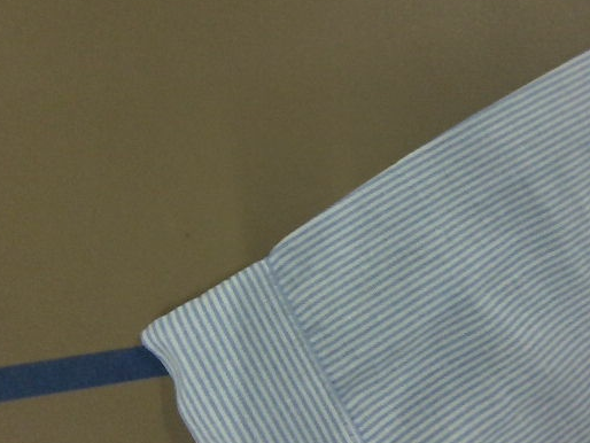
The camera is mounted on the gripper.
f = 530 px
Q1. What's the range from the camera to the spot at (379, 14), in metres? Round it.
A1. 0.17m

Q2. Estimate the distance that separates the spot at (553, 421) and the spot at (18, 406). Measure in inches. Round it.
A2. 6in

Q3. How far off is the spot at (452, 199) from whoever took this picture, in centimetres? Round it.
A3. 17cm

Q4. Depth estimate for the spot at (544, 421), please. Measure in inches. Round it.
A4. 7in

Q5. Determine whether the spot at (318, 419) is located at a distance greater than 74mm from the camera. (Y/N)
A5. Y

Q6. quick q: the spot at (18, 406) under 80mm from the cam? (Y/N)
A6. N

